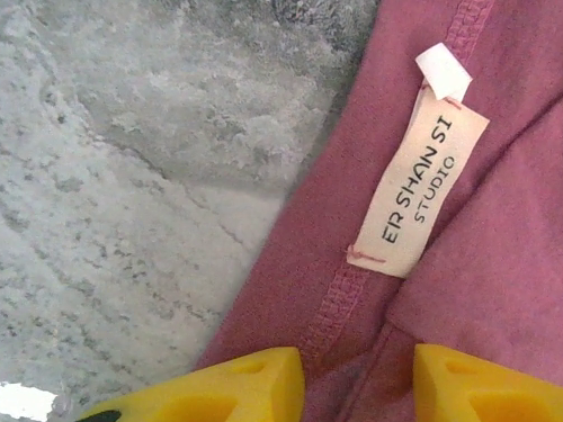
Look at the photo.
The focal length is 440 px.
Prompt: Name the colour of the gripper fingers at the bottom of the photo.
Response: The gripper fingers are yellow.

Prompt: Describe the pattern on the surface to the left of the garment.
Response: It has a mottled, stone-like pattern with patches of lighter and darker grey.

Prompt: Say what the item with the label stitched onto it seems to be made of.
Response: It seems to be made of soft knitted fabric.

Prompt: Give an estimate of the overall length of the sewn label seen at <420, 191>.
Response: About 4.0cm.

